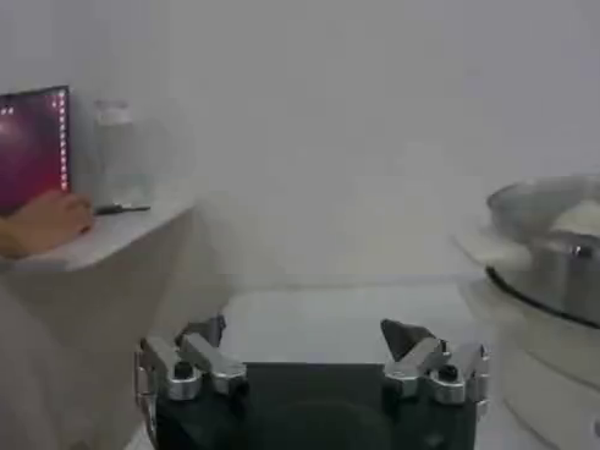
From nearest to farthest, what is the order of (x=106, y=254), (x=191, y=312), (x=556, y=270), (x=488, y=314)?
1. (x=556, y=270)
2. (x=488, y=314)
3. (x=106, y=254)
4. (x=191, y=312)

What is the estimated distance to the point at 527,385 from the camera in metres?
0.40

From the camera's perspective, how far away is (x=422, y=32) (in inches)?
27.17

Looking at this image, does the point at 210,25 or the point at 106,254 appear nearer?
the point at 106,254

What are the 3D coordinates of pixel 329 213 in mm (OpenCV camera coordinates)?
(56, -22, 786)

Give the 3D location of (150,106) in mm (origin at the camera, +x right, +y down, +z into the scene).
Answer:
(-298, -236, 799)

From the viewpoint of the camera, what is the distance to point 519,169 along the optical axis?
71.8 centimetres

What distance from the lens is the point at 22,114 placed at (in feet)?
2.71

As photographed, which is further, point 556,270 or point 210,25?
point 210,25

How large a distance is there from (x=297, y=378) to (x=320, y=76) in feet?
2.21

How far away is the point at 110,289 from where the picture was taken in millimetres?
899

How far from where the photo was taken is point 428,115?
0.72 m

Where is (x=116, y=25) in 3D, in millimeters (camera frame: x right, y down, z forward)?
(-357, -389, 776)

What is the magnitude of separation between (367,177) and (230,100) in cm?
29.9

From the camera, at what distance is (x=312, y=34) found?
0.72 m

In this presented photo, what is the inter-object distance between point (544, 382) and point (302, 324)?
37.2 cm

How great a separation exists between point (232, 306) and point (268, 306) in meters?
0.07

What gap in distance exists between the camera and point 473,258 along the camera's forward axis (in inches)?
14.79

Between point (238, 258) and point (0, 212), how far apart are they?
0.51m

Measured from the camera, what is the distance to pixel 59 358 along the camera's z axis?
96.3 cm

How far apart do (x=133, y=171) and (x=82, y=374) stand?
52.7 cm

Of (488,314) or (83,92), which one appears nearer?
(488,314)

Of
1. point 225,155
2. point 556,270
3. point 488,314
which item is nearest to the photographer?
point 556,270
